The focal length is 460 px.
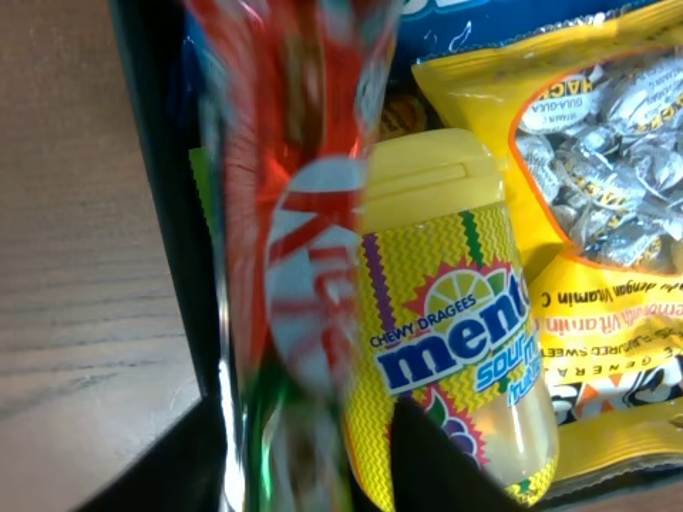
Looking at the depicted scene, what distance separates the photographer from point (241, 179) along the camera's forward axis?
0.295ft

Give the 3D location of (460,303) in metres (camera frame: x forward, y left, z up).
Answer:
(0.103, -0.026, -0.010)

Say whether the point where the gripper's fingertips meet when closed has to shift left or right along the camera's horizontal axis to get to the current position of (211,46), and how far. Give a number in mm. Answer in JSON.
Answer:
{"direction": "left", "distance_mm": 17}

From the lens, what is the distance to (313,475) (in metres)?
0.086

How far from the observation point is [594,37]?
0.150 metres

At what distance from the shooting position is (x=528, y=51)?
0.148 meters

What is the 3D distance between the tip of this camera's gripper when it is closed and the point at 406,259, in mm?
41

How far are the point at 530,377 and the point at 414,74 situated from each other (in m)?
0.095

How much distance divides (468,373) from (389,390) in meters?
0.018

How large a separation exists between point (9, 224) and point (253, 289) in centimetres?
13.8

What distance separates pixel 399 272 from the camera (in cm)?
10.3

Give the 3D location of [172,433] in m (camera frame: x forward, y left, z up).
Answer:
(0.073, 0.027, -0.029)

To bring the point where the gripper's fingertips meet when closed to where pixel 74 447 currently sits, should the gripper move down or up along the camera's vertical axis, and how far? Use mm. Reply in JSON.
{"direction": "down", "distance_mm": 46}

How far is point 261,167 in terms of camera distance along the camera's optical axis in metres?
0.090

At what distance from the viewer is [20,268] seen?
0.169 meters

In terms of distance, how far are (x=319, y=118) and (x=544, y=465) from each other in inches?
3.69

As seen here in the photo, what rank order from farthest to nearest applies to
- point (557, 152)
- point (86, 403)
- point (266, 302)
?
point (86, 403), point (557, 152), point (266, 302)

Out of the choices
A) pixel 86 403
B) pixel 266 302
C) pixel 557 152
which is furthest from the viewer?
pixel 86 403

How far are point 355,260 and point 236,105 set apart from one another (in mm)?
40

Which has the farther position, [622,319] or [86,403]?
[86,403]

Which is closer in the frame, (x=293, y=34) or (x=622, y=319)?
(x=293, y=34)

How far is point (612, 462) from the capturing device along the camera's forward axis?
0.466 feet

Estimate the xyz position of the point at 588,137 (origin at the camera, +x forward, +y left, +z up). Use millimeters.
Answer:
(144, -73, 36)

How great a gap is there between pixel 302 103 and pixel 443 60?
7.4cm

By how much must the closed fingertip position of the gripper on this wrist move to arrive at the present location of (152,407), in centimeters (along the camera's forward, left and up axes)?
(9.2, 7.0, -2.9)

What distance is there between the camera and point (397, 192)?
0.339 feet

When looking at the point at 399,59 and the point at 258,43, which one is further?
the point at 399,59
